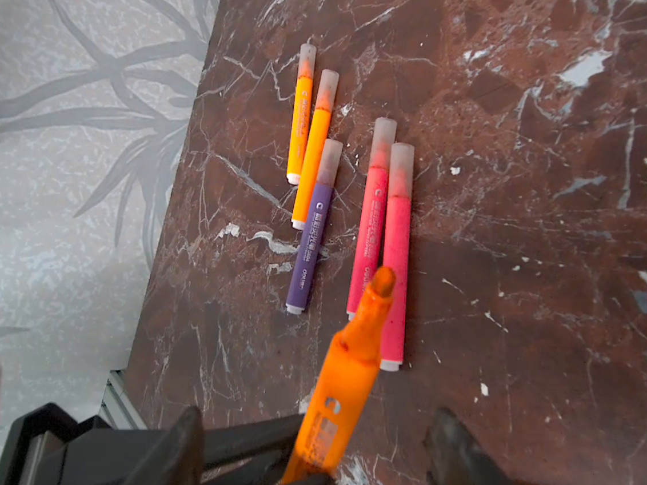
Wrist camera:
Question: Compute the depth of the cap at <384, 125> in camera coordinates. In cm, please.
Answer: Estimated at 27.4 cm.

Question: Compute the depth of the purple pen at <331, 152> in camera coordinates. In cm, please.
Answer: Estimated at 31.5 cm.

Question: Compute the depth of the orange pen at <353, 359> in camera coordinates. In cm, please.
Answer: Estimated at 10.7 cm.

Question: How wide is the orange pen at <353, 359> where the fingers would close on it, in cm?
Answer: Just about 1.5 cm.

